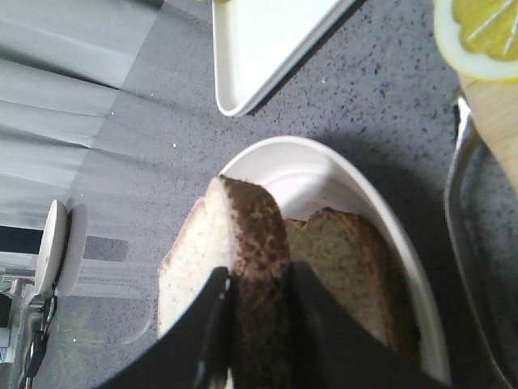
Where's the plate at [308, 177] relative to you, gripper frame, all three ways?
You'd move 2.2 cm right, 0.7 cm up and 8.3 cm forward.

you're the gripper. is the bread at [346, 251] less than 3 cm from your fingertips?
no

